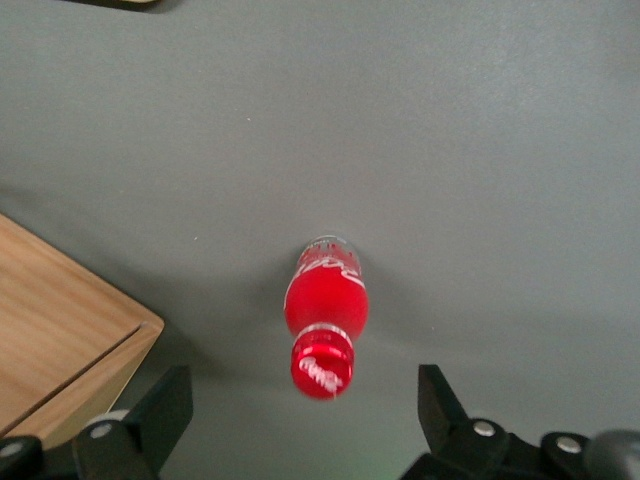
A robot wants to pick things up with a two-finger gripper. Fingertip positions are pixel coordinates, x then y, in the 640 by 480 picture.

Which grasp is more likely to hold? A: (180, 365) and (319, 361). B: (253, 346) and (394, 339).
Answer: B

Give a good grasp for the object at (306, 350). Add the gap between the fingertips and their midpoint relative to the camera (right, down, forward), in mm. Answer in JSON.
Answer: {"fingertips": [[272, 338], [374, 340]], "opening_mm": 49, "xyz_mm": [-1, 48, 188]}

